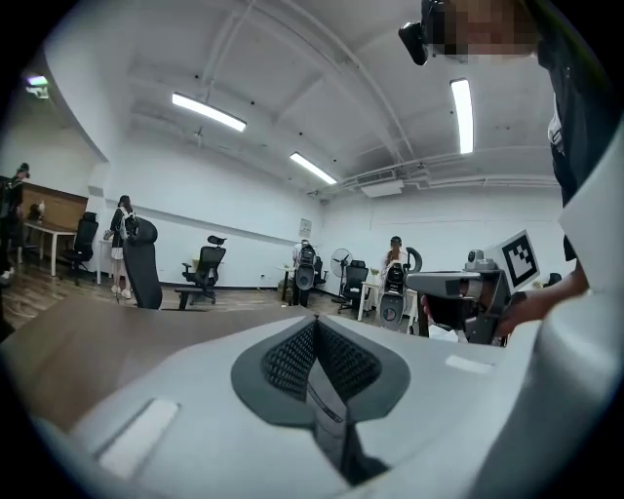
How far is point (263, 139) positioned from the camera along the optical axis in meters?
2.584

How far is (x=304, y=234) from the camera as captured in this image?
14.674ft

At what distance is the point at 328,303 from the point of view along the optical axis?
11.265ft

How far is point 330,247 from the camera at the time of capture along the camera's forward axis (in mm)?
4491

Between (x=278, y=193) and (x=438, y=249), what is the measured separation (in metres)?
4.052

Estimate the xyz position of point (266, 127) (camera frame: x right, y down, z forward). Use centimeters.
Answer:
(-89.2, -224.0, 227.1)

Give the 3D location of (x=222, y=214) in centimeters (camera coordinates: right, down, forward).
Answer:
(-200.4, -67.2, 290.6)

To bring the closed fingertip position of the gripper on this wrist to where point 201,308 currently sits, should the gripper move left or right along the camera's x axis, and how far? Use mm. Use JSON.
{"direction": "left", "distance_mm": 1775}

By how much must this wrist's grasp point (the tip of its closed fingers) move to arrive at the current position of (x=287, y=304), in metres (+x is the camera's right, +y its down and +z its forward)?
(-0.577, 1.211, 2.868)

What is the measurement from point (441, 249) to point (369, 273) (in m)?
1.684

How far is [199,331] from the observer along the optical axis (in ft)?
1.255

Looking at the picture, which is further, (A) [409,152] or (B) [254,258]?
(B) [254,258]

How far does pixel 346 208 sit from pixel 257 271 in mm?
3108

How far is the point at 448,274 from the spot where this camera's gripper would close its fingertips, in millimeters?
166

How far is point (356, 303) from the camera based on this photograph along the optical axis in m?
3.035

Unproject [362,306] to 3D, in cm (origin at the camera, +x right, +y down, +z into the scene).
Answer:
(89.1, 113.2, 252.8)

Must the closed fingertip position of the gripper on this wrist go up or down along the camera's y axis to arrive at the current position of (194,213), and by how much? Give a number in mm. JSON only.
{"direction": "up", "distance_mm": 701}

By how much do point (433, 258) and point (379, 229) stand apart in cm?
144.0

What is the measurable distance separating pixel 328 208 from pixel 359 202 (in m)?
1.124

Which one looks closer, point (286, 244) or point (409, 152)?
point (409, 152)

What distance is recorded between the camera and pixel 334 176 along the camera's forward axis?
3.789m

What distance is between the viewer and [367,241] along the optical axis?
3.718m

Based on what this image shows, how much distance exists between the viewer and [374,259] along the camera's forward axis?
11.443 feet

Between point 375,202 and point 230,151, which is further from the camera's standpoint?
point 375,202

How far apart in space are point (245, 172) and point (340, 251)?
3150 millimetres
